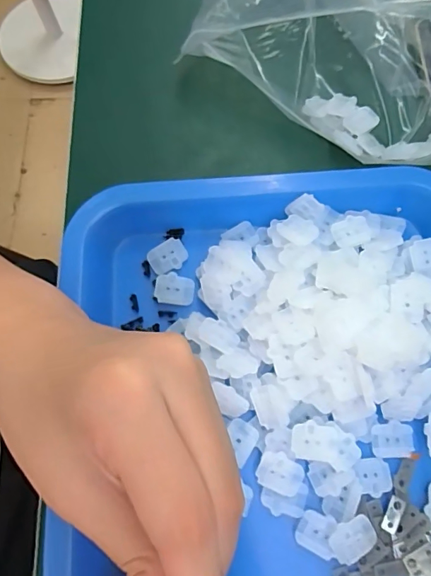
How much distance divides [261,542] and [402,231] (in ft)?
0.581

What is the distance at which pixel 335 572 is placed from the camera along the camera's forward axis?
0.220 metres

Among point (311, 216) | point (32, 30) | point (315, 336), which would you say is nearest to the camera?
point (315, 336)

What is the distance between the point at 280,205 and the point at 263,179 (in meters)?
0.018

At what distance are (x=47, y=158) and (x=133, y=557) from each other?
1061 millimetres

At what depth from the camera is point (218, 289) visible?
0.235 m

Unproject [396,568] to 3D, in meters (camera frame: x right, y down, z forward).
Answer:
(0.085, 0.128, 0.219)

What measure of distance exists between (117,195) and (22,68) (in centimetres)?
104.7

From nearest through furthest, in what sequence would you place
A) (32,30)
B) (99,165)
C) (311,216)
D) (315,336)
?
(315,336)
(311,216)
(99,165)
(32,30)

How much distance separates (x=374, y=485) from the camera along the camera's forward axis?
0.744 ft

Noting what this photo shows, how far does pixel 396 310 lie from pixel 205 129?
0.540 ft

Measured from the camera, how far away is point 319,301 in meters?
0.219

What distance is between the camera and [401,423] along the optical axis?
233 millimetres

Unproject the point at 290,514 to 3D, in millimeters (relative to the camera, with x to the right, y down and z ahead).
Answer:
(37, 106, 225)

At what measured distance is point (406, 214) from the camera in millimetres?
258

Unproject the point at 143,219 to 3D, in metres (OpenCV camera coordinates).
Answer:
(-0.039, -0.040, 0.254)

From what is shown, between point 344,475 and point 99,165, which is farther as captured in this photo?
point 99,165

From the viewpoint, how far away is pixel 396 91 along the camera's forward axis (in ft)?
0.939

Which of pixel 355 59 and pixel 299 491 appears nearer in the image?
pixel 299 491

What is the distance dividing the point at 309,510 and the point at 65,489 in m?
0.123

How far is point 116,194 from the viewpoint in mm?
246

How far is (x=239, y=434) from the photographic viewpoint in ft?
0.757
